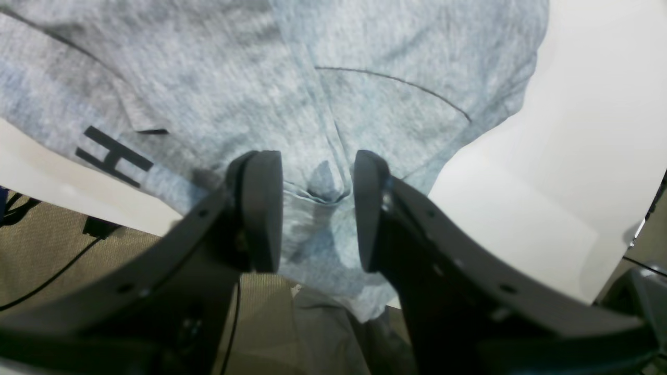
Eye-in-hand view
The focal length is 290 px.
farther item, the shirt at pixel (235, 78) vs the spot at (123, 237)	The spot at (123, 237)
farther item, the spot at (617, 236) vs the spot at (397, 14)	The spot at (617, 236)
farther item, the spot at (529, 47) vs the spot at (109, 20)	The spot at (529, 47)
